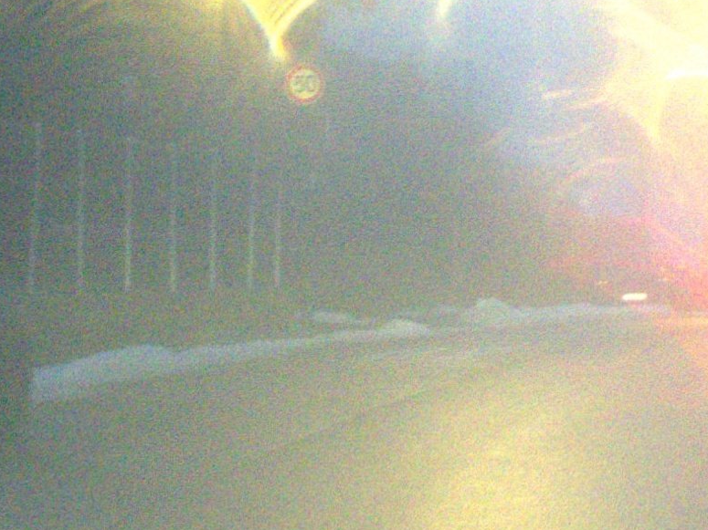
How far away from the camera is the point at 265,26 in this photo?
150 ft

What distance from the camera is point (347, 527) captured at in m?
14.4

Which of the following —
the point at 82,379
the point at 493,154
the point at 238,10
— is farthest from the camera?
the point at 493,154

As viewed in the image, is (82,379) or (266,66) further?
(266,66)

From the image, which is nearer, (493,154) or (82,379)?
(82,379)

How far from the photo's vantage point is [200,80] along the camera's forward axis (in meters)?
44.3

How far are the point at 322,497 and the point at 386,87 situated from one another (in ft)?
94.2

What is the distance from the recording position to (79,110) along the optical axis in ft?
140

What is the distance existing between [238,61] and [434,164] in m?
19.8

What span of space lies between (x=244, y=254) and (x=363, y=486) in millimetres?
24694

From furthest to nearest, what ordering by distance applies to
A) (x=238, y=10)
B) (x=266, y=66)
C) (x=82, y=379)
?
1. (x=266, y=66)
2. (x=238, y=10)
3. (x=82, y=379)

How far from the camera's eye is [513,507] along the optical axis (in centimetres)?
1565

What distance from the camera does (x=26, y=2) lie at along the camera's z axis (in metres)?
43.2

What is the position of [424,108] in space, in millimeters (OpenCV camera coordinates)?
(1006, -2243, 44917)

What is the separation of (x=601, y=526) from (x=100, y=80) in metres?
29.1

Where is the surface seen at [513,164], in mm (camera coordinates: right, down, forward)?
(3313, -2073, 64893)

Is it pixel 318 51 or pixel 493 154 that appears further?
pixel 493 154

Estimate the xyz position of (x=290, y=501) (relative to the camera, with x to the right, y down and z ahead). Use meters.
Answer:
(-0.32, 1.21, 16.08)

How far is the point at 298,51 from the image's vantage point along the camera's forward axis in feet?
148

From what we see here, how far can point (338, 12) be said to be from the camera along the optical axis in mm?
44917

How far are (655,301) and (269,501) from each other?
5290 centimetres

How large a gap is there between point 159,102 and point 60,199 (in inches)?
356

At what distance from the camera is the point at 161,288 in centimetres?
3769
